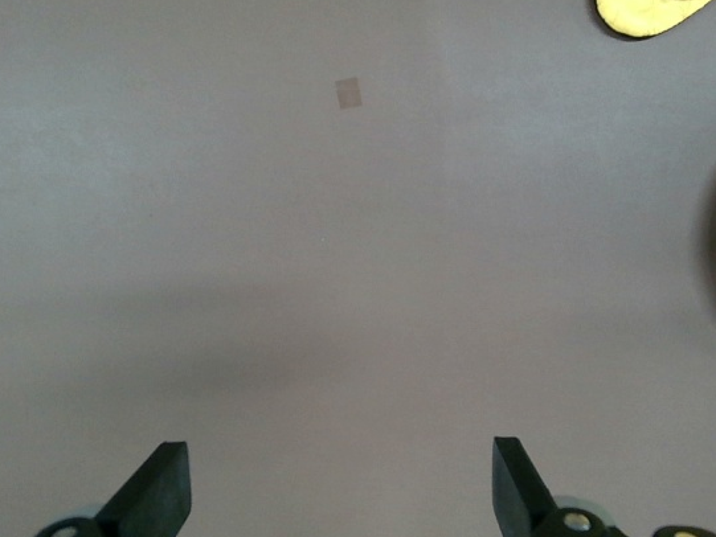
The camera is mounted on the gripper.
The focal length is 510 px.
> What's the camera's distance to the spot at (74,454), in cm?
61.5cm
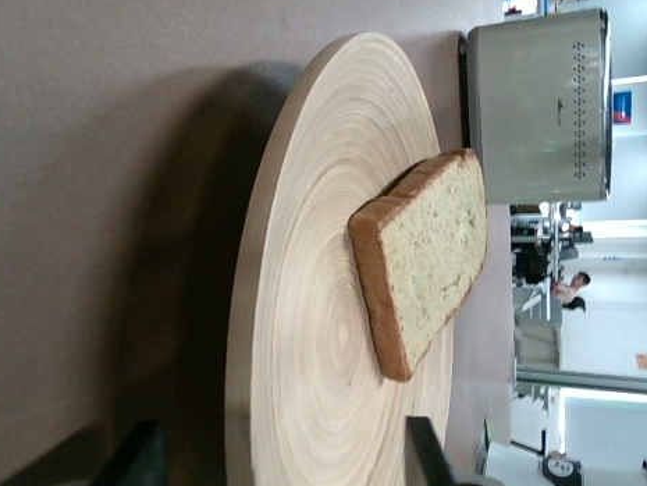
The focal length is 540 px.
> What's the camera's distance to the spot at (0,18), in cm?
12.8cm
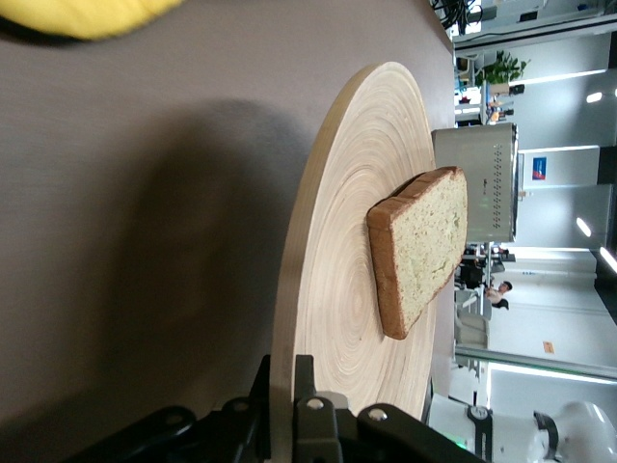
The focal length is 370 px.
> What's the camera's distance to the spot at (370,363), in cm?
27.7cm
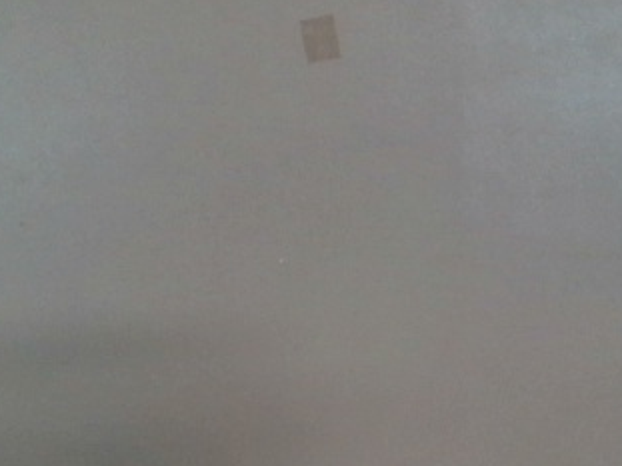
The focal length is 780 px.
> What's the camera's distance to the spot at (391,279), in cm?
55.6cm
